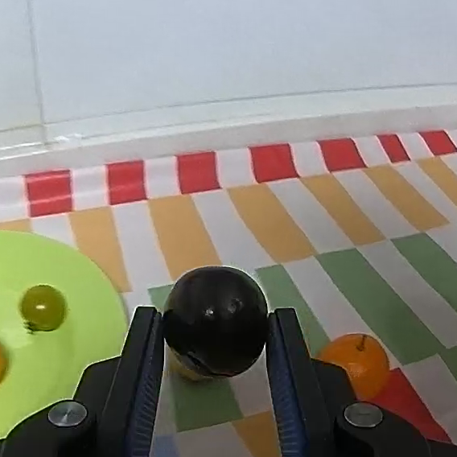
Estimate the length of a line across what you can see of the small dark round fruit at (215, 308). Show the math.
Actual size ≈ 2.9 cm
Edges: (215, 266), (215, 376)
Apparent size = 376 − 266 = 110 px
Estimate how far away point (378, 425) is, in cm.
7.1
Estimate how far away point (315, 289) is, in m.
0.331
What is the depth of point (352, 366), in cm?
24.0
